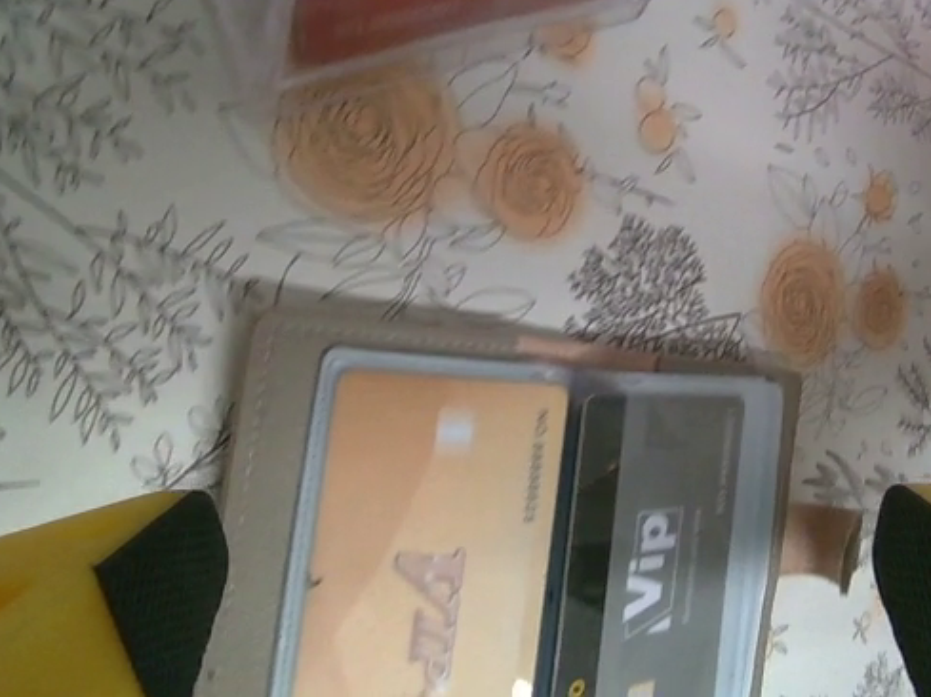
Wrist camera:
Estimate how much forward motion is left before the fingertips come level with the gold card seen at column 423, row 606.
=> 3.5 cm
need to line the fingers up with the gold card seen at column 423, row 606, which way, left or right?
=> left
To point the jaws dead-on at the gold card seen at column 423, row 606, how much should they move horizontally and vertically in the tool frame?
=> left: 2.5 cm / down: 6.0 cm
